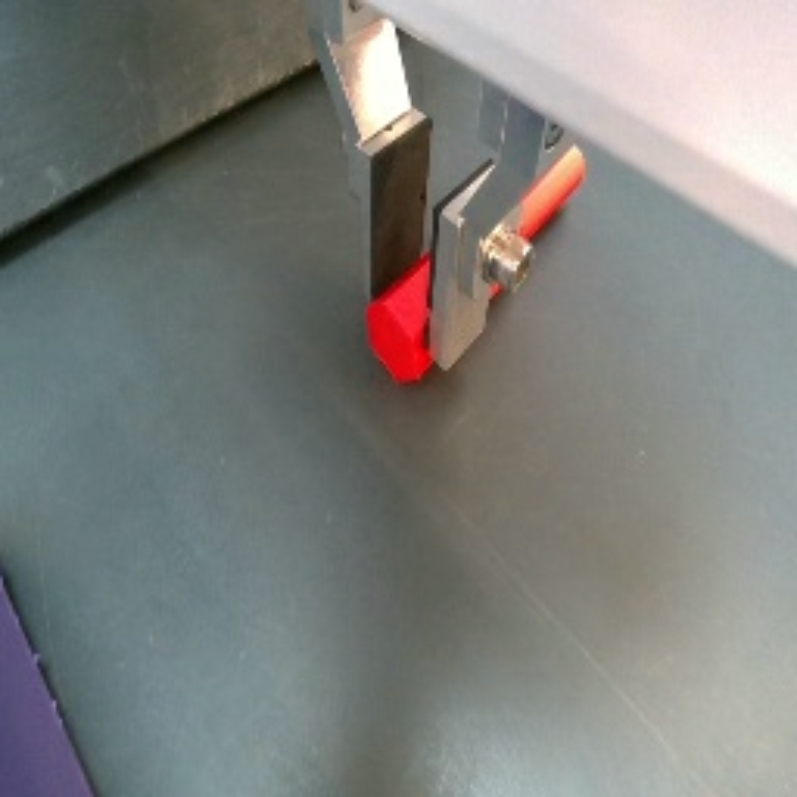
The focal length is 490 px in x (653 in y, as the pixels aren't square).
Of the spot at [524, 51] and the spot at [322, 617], the spot at [524, 51] is higher.
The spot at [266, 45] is 17 millimeters above the table.
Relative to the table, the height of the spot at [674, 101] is 92 millimeters.
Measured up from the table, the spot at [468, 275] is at 37 millimeters.
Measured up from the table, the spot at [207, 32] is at 25 millimeters.
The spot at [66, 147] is 17 millimeters above the table.
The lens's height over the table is 122 millimeters.
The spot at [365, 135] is 46 millimeters above the table.
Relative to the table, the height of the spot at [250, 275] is 0 millimeters.
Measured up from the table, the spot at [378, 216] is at 30 millimeters.
